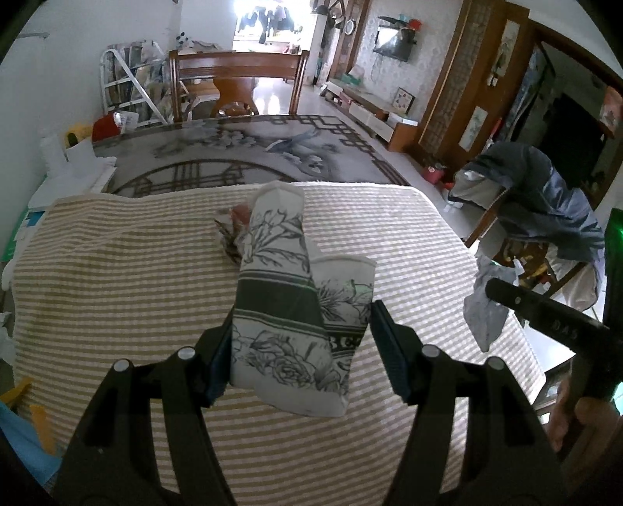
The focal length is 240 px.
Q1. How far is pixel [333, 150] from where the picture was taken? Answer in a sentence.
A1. Pixel [333, 150] appears at a camera distance of 530 millimetres.

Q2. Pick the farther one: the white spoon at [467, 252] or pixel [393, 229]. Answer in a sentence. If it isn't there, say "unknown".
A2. unknown

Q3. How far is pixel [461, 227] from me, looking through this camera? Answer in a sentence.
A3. Seen from the camera, pixel [461, 227] lies at a depth of 1802 millimetres.

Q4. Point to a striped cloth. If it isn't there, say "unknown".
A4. [116, 273]

